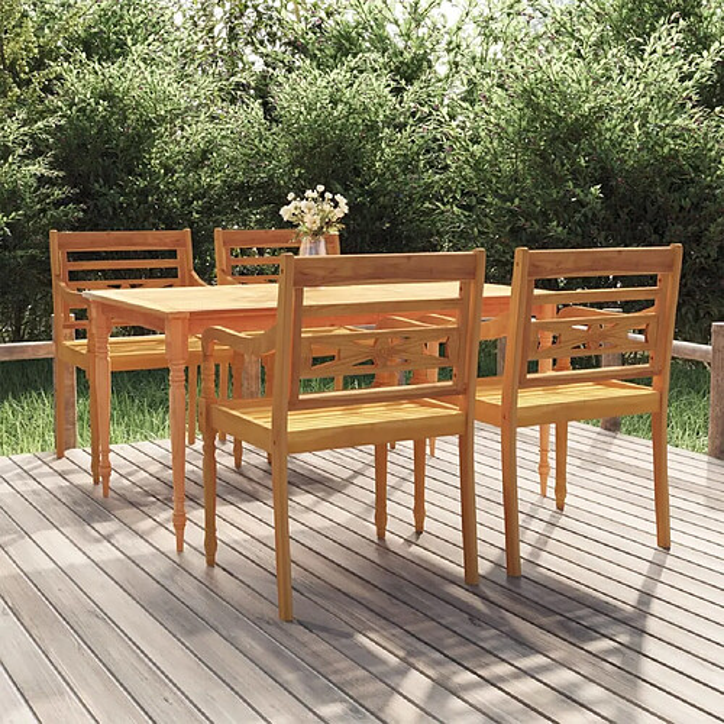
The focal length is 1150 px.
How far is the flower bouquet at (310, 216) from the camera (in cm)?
437.5
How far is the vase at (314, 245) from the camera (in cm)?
435.5
